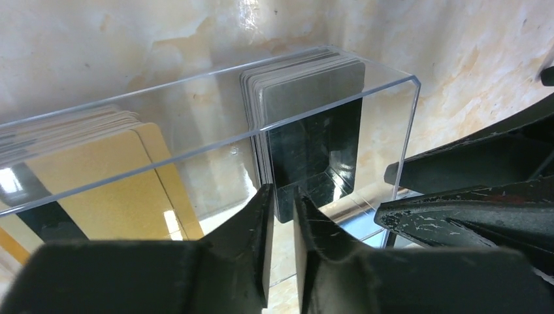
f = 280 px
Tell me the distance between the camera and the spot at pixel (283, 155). 14 centimetres.
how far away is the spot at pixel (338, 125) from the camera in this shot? 14 centimetres.
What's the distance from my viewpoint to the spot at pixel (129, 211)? 12 centimetres.
